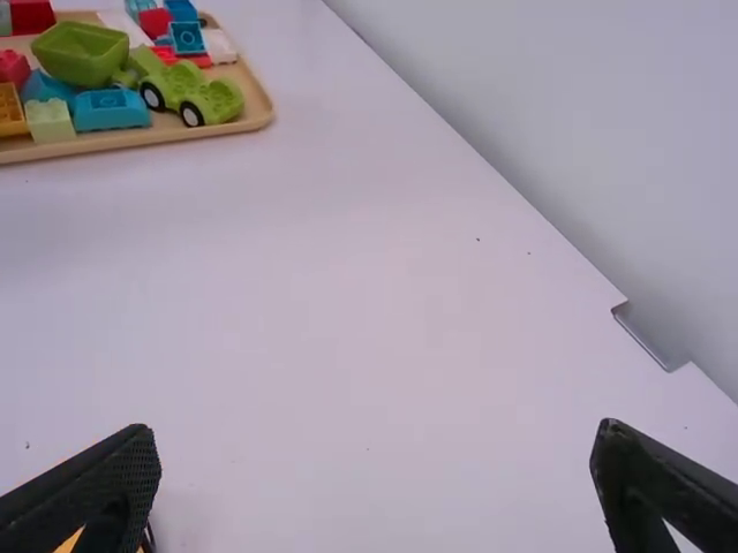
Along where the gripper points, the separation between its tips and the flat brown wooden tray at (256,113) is 0.429 m.
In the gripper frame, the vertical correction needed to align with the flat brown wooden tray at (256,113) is 0.026 m up.
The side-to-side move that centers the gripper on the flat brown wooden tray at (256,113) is 0.122 m to the left.
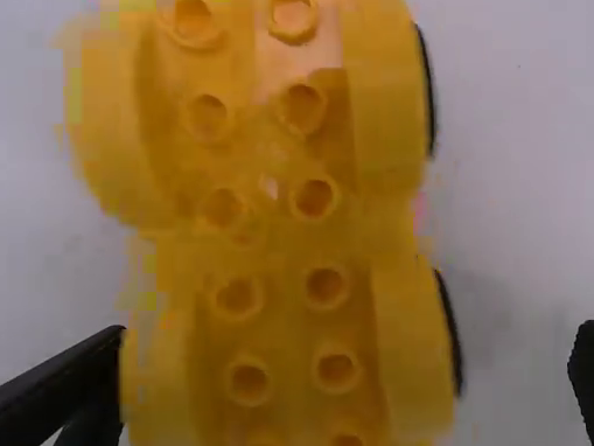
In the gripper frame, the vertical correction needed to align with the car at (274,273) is 0.025 m up.
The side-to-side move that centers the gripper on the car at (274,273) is 0.014 m to the left.
